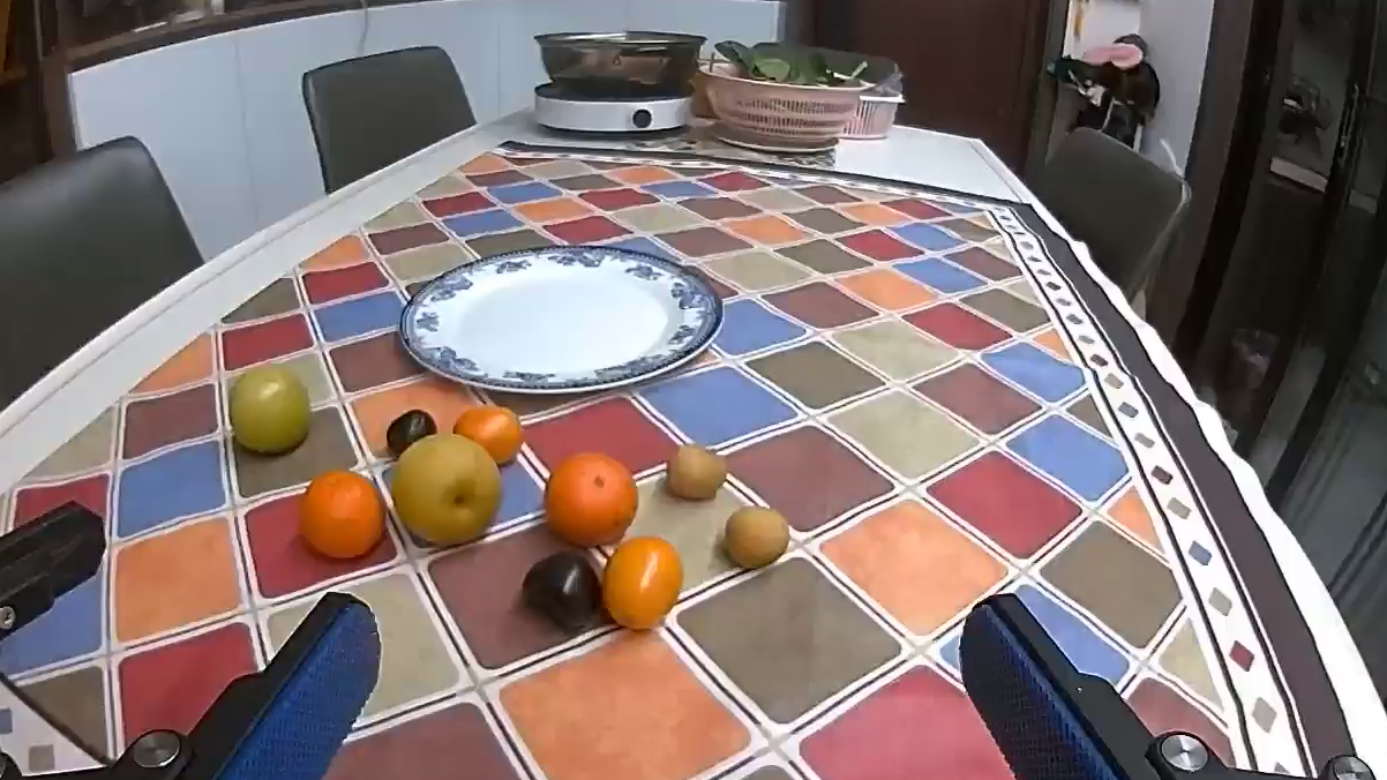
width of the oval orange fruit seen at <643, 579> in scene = 3 cm.
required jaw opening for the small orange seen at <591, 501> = 4 cm.
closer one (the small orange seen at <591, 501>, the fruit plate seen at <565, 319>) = The small orange.
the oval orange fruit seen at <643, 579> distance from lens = 26 cm.
